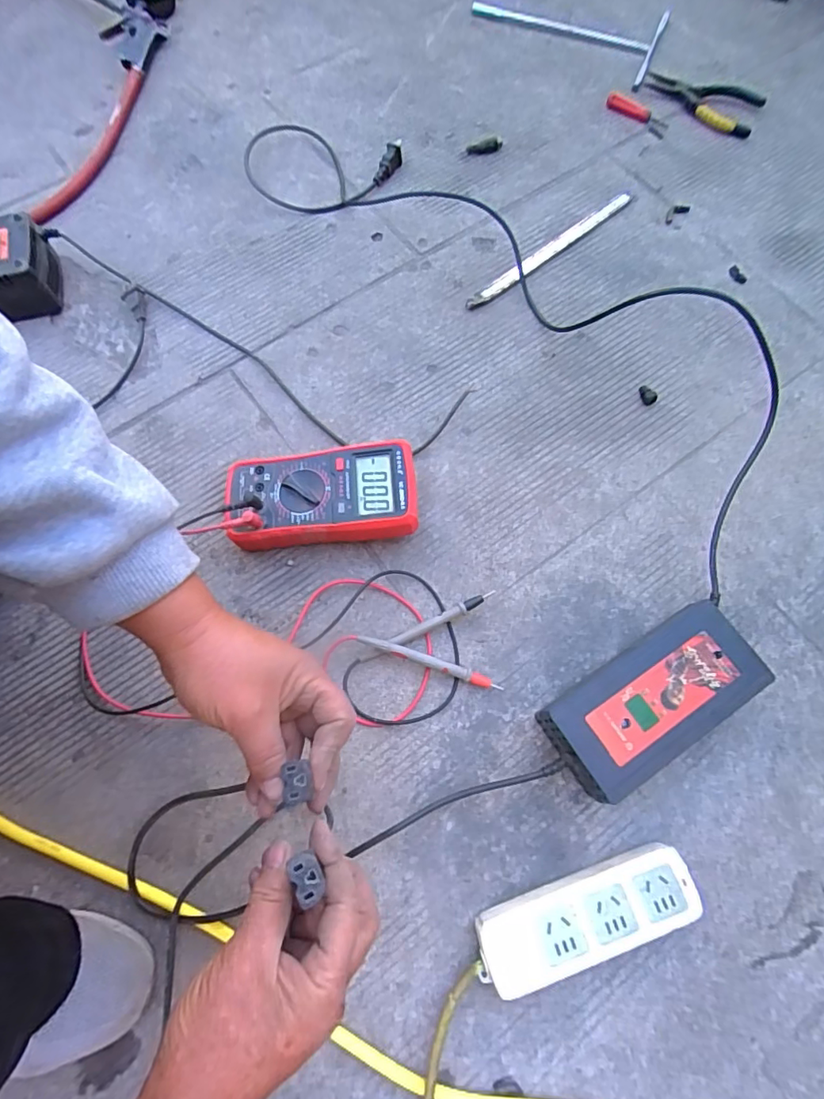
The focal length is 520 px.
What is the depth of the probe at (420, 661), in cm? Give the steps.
Opposite edges: (360, 636), (501, 688)
True size ≈ 13.7 cm
Size in pixels = √((501 - 360)² + (688 - 636)²) = 150 px
Depth = focal length × true size / size in pixels = 520 × 13.7 / 150 = 47.5 cm
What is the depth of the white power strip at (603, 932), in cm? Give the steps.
Opposite edges: (480, 966), (692, 876)
True size ≈ 17.9 cm
Size in pixels = √((692 - 480)² + (966 - 876)²) = 230 px
Depth = focal length × true size / size in pixels = 520 × 17.9 / 230 = 40.5 cm
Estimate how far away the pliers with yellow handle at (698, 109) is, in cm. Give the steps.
Opposite edges: (650, 89), (749, 126)
True size ≈ 15.1 cm
Size in pixels = √((749 - 650)² + (126 - 89)²) = 106 px
Depth = focal length × true size / size in pixels = 520 × 15.1 / 106 = 74.1 cm
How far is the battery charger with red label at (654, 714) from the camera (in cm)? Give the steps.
Opposite edges: (566, 764), (740, 634)
True size ≈ 18.7 cm
Size in pixels = √((740 - 566)² + (764 - 634)²) = 217 px
Depth = focal length × true size / size in pixels = 520 × 18.7 / 217 = 44.8 cm
